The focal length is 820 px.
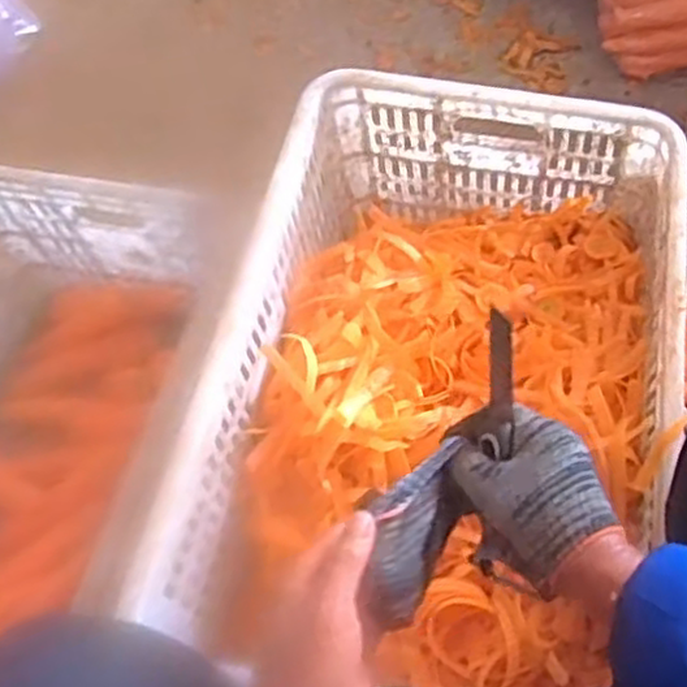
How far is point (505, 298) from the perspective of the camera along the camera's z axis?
0.94 metres

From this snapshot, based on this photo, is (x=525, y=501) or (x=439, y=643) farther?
(x=439, y=643)

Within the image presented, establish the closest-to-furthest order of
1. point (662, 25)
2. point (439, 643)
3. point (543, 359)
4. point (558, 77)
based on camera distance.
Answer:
1. point (439, 643)
2. point (543, 359)
3. point (662, 25)
4. point (558, 77)

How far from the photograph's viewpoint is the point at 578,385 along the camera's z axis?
2.717ft

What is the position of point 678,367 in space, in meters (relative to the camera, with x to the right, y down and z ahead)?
(0.304, 0.023, 0.707)

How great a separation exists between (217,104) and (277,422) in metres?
0.71

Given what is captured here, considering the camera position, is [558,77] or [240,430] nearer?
[240,430]

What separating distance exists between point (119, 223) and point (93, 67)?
1.856ft

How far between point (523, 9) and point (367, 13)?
28.4 cm

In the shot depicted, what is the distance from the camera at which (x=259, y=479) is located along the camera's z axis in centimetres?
84.8

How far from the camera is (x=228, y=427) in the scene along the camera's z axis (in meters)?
0.81

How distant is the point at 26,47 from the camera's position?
1439mm

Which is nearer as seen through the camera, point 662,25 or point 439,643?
point 439,643

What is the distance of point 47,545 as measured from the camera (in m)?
1.00

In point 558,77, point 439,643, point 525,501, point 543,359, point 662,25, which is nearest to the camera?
point 525,501

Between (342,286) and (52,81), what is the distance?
2.573 ft

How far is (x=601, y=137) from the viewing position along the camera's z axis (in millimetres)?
886

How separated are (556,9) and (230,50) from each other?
1.896ft

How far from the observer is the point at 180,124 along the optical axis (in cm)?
137.2

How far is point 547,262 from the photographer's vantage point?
3.139ft

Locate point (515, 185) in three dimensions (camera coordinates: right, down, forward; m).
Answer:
(0.220, -0.201, 1.009)

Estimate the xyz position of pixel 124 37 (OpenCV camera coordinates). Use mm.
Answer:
(-361, -529, 1465)

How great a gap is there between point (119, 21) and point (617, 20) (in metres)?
0.85
